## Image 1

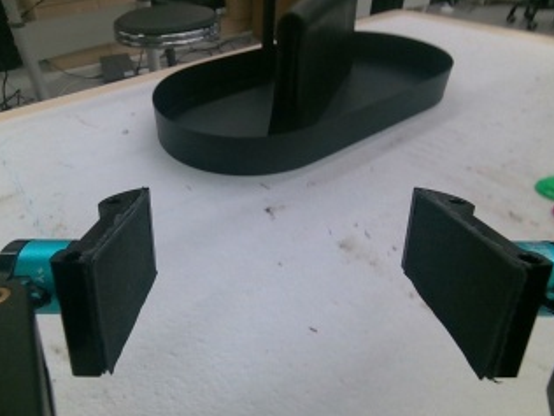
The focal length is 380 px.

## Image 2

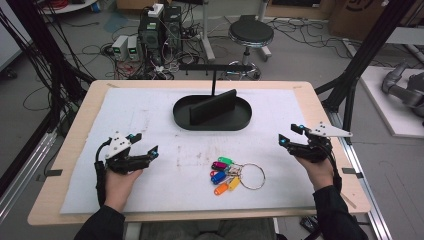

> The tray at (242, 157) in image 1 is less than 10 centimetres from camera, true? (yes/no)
no
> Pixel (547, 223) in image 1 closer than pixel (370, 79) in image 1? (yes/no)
yes
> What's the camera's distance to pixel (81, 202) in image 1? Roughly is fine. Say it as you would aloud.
twenty-four centimetres
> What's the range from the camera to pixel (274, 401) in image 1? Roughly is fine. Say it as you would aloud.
fifteen centimetres
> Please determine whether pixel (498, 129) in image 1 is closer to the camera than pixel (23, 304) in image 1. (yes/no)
no
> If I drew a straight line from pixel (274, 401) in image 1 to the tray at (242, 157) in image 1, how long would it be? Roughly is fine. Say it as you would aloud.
fifteen centimetres
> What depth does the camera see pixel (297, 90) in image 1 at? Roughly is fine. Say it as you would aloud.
twenty-five centimetres
